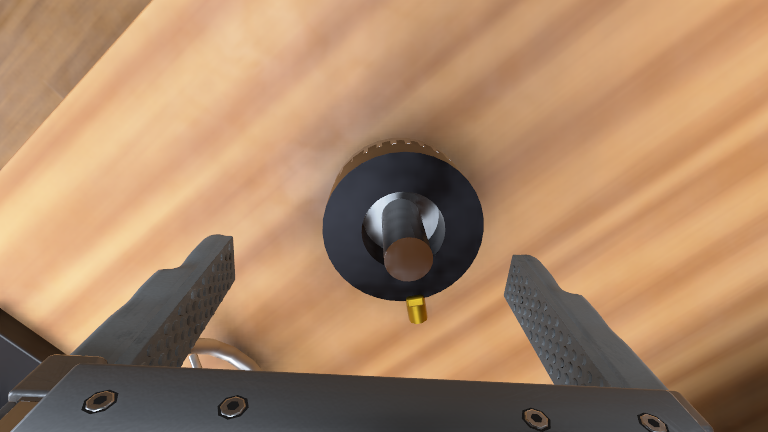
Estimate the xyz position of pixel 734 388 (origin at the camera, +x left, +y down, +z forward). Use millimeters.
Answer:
(-319, 157, 363)

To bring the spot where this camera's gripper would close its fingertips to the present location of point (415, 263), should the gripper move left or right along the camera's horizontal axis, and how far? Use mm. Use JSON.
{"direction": "right", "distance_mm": 21}

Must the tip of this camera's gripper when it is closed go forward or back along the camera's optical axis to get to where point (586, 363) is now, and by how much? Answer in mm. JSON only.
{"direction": "back", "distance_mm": 57}

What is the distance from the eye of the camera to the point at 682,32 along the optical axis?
25.5 cm

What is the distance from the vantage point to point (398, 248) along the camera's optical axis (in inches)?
8.22

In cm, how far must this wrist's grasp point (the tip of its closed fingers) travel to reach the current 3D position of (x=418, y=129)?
13.9

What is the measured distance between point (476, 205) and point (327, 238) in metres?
0.093

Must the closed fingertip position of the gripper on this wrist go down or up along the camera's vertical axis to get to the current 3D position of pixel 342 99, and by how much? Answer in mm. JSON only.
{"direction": "up", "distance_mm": 98}

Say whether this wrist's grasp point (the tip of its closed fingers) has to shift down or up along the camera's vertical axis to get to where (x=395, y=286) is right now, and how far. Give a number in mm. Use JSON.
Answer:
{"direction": "down", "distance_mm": 25}

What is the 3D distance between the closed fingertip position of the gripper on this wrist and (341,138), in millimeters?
135

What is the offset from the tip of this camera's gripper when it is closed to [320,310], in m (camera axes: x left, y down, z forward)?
(0.047, 0.056, 0.159)

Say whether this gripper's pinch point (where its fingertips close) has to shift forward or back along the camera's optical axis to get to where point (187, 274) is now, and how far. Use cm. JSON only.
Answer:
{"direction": "back", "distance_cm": 3.8}

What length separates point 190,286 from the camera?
0.120 metres

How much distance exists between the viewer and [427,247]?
209 millimetres

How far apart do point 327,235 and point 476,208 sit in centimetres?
9.3

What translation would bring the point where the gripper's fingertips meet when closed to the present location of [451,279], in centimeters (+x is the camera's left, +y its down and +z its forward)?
(-4.8, 2.1, 9.7)

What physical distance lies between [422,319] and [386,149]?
125 mm

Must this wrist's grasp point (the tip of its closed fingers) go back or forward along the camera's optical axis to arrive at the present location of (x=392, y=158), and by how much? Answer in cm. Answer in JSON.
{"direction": "forward", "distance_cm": 6.8}

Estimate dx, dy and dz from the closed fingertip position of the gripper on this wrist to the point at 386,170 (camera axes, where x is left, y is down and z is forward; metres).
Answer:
(-0.006, -0.047, 0.070)

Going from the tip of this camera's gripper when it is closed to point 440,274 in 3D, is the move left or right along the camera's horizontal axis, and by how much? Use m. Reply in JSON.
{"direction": "right", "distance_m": 0.041}
